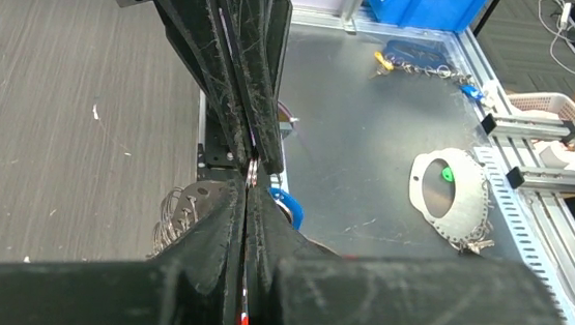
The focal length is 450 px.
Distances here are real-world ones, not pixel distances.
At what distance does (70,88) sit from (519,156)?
74.9 centimetres

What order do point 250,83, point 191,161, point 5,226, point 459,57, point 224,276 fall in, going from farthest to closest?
point 459,57 > point 191,161 > point 5,226 > point 250,83 > point 224,276

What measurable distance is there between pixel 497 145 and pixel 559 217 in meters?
0.15

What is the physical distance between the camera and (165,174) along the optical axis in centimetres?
60.7

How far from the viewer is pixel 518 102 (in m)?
1.75

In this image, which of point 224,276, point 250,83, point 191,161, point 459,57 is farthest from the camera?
point 459,57

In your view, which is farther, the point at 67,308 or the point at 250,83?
the point at 250,83

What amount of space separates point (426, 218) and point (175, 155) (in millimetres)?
372

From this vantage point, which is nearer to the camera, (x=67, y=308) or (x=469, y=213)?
(x=67, y=308)

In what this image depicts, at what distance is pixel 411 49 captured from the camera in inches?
36.07

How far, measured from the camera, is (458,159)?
750 mm

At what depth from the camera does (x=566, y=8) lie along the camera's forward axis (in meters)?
3.00

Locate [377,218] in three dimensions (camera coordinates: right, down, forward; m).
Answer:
(0.125, 0.078, 0.650)

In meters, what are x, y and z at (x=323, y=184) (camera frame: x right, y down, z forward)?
(0.051, 0.031, 0.662)

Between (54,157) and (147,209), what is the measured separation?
148 millimetres

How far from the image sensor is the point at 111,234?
0.54m

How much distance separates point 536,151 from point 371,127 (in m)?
0.31

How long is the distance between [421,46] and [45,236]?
30.43 inches

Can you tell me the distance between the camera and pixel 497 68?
8.183 feet

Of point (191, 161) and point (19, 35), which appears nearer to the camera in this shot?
point (191, 161)

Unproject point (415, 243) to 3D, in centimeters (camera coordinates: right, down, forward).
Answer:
(17.6, 11.1, 64.2)

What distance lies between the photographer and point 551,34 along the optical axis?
2.88 metres

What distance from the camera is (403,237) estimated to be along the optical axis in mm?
642
